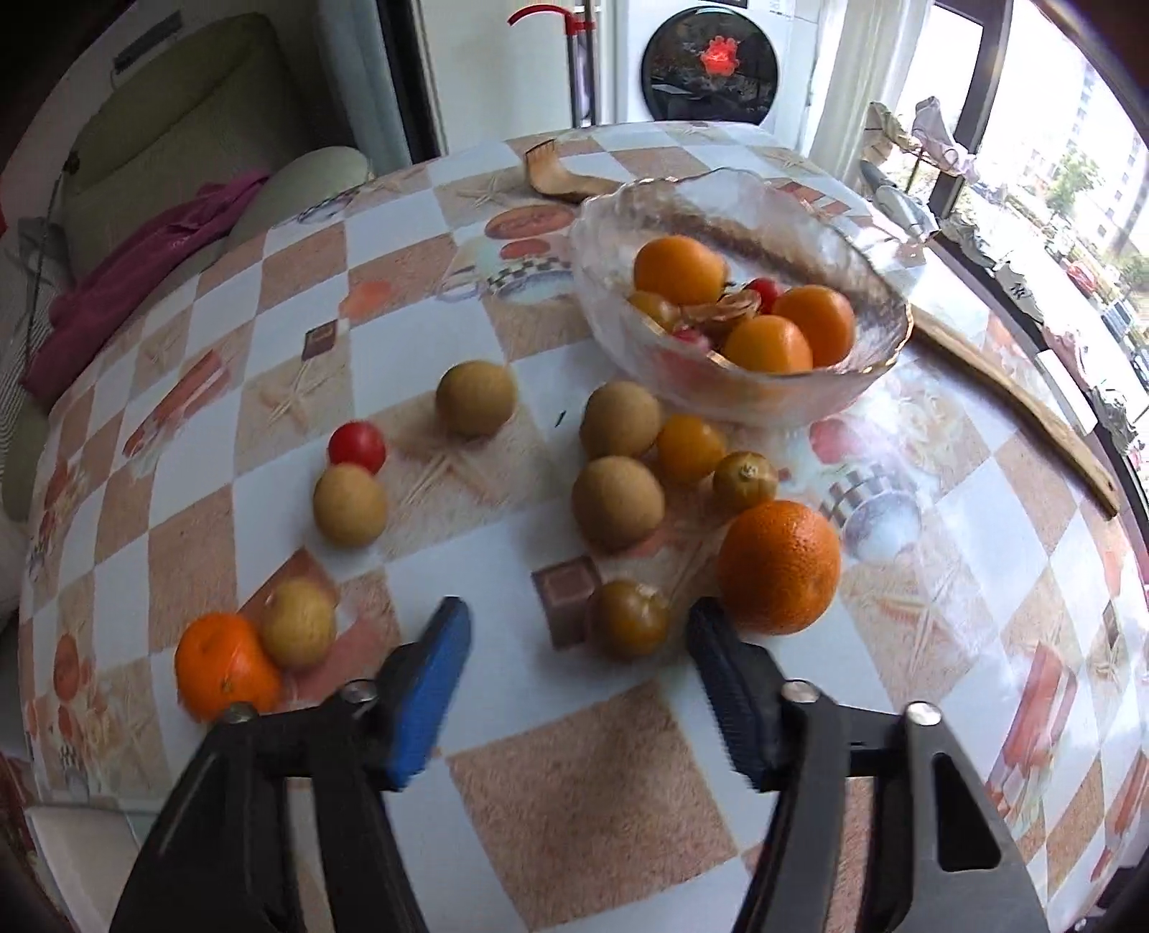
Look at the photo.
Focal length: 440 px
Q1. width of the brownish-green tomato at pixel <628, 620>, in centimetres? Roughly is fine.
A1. The brownish-green tomato at pixel <628, 620>: about 2 cm.

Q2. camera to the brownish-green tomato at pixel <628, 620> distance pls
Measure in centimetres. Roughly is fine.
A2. About 11 cm.

